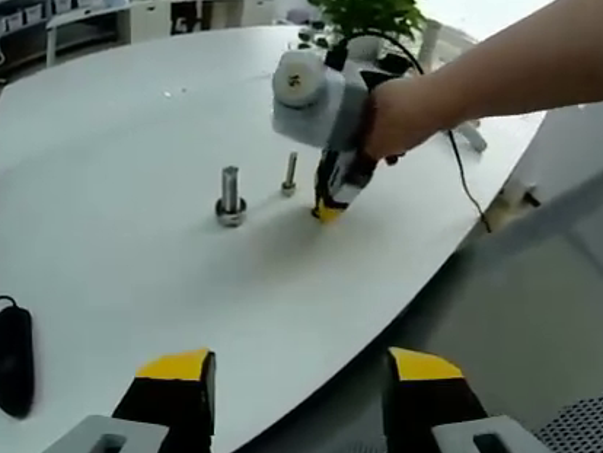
The z-distance from the camera to point (514,225) is 0.326 m.
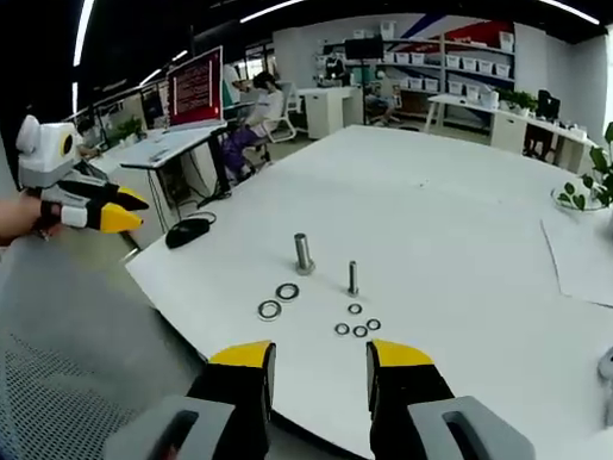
The z-distance from the camera to point (438,63) is 3.995 m.
